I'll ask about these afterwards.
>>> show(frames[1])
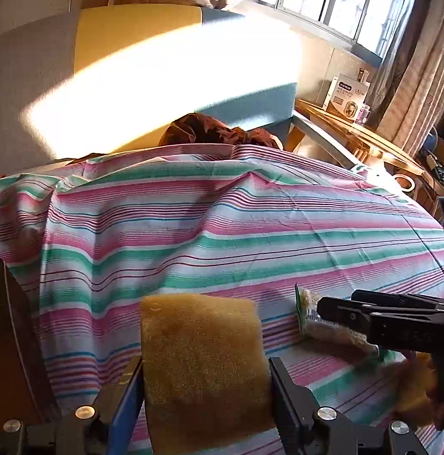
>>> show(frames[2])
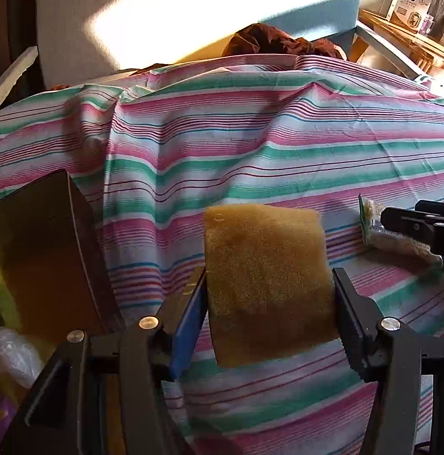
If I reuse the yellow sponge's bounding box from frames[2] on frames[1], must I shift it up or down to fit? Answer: Down.
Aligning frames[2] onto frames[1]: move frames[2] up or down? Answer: Down.
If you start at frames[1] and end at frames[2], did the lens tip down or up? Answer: Down.
